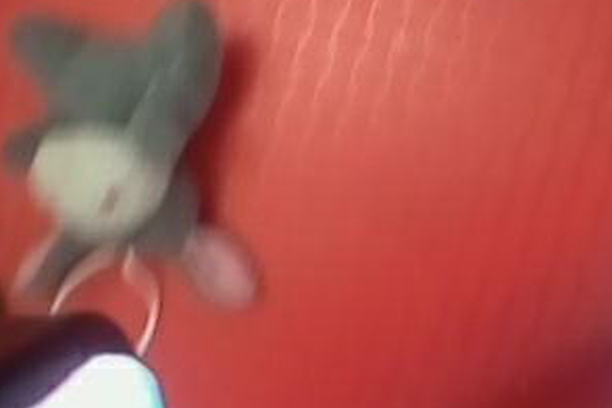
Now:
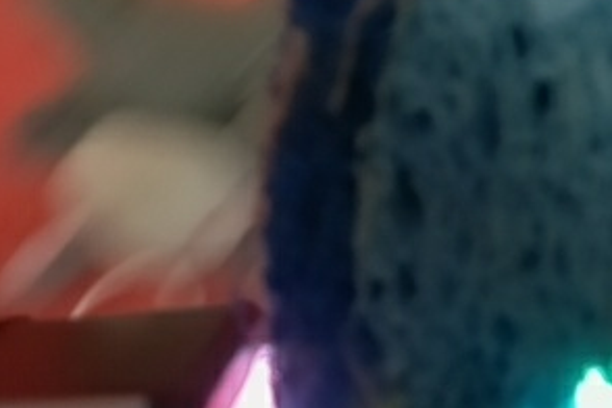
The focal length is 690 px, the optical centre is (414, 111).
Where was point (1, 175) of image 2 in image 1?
[17, 201]
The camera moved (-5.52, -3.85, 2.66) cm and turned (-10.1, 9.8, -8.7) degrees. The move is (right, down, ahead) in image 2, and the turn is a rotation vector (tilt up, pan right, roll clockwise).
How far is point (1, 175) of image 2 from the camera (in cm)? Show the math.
Match in image 1: (17, 201)
Lens distortion: too large to triangulate
Depth by eye: about 13.8 cm
